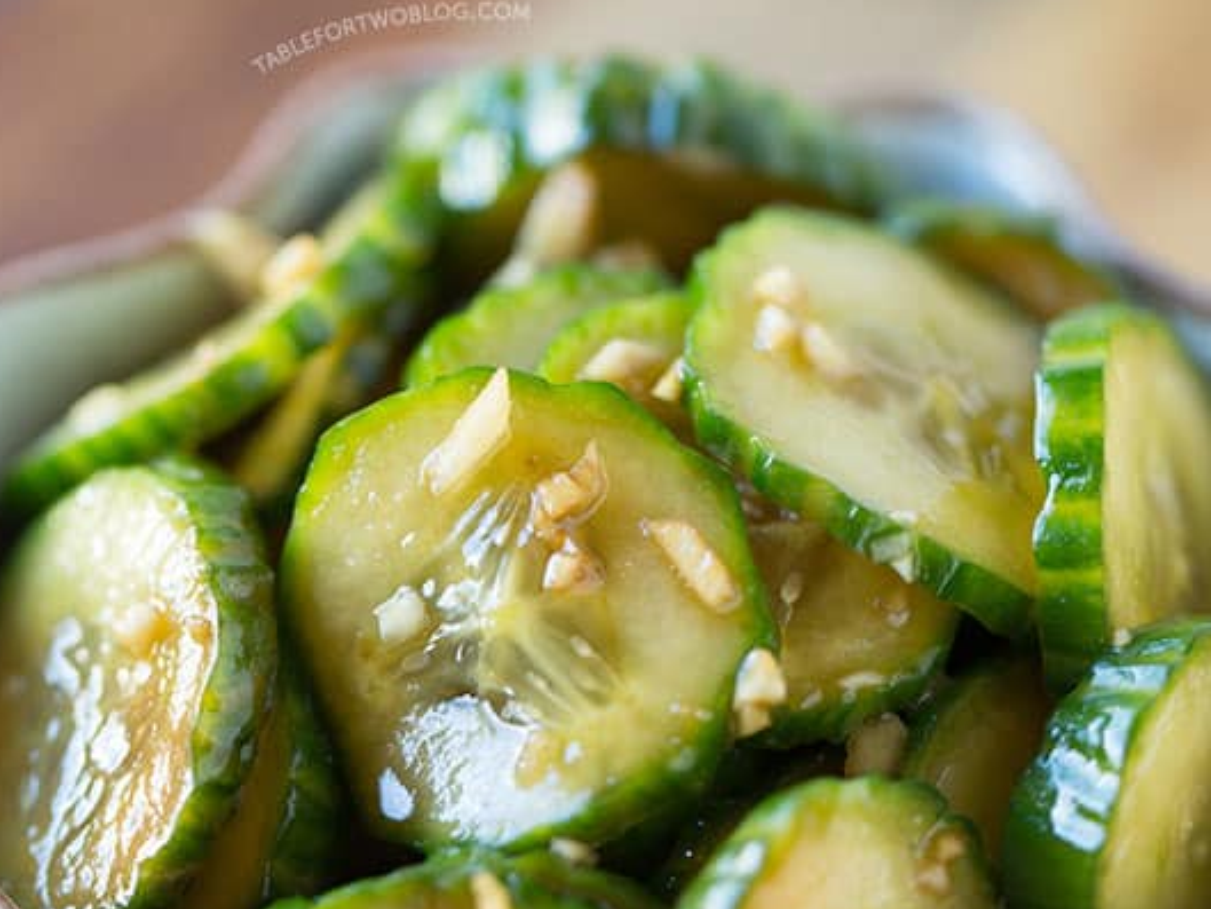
The longest measurement of the cucumber slice at (630, 152) is around 3.7 cm.
From the lens, the cucumber slice at (630, 152) is about 26.4 cm away.
